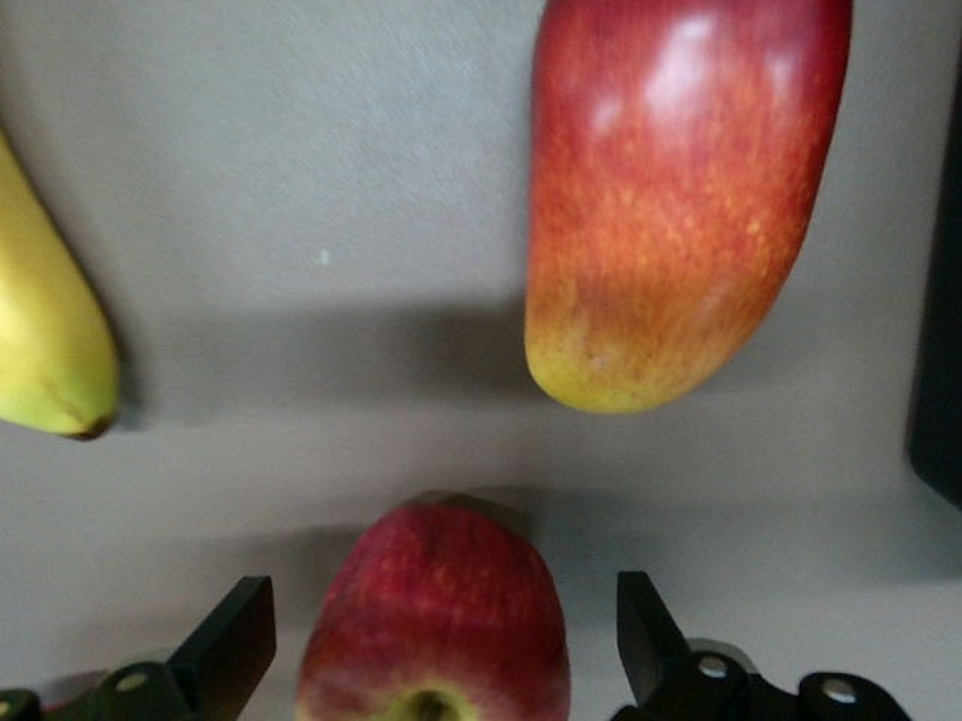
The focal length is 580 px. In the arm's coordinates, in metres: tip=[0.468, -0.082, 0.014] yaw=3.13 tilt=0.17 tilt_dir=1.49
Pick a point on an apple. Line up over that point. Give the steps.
Apple: pixel (433, 618)
Spot straight below the gripper: (449, 587)
Offset right in the image ≈ -0.001 m
Offset up in the image ≈ 0.013 m, after correcting for the viewing angle (in raw pixels, the point is below the landing spot)
Image right, in the arm's axes = (cos(yaw), sin(yaw)) = (cos(3.13), sin(3.13)) = (-1.000, 0.012)
Image up, in the arm's axes = (-sin(yaw), cos(yaw)) = (-0.012, -1.000)
Move = offset right · image right + offset up · image up = -0.001 · (-1.000, 0.012) + 0.013 · (-0.012, -1.000) = (0.001, -0.013) m
New position = tip + move = (0.468, -0.082) + (0.001, -0.013) = (0.469, -0.095) m
Distance to move = √(0.001² + (-0.013)²) = 0.013 m
Lined up to begin with (within 0.02 m)? 0.013 < 0.02, so yes
